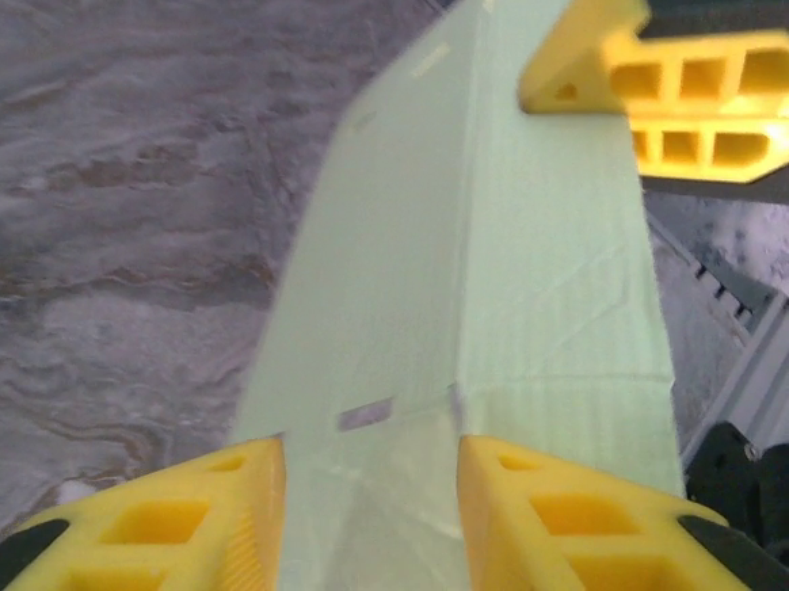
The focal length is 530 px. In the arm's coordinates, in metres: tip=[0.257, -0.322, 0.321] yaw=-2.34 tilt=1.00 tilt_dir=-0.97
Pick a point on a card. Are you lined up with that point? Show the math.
Card: at (464, 281)
Spot straight below the gripper: (334, 486)
Offset right in the image ≈ 0.019 m
Offset up in the image ≈ 0.038 m
Image right, in the arm's axes = (cos(yaw), sin(yaw)) = (cos(-2.34), sin(-2.34)) = (-0.696, -0.718)
Image up, in the arm's axes = (-sin(yaw), cos(yaw)) = (0.718, -0.696)
Move = offset right × image right + offset up × image up = 0.019 × (-0.696, -0.718) + 0.038 × (0.718, -0.696) = (0.014, -0.040) m
Target = tip + move = (0.257, -0.322) + (0.014, -0.040) = (0.271, -0.362) m
Length of the move = √(0.014² + (-0.040)²) = 0.042 m
Lined up (within 0.02 m)? 0.042 ≥ 0.02, so no
